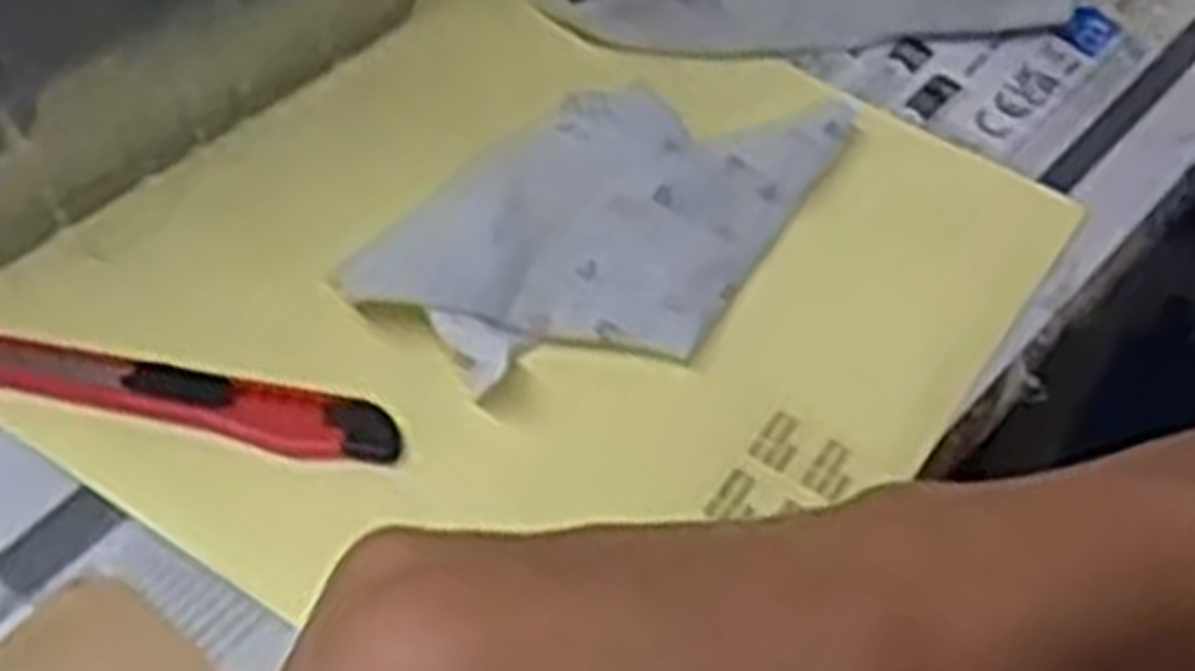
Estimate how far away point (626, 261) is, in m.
0.449
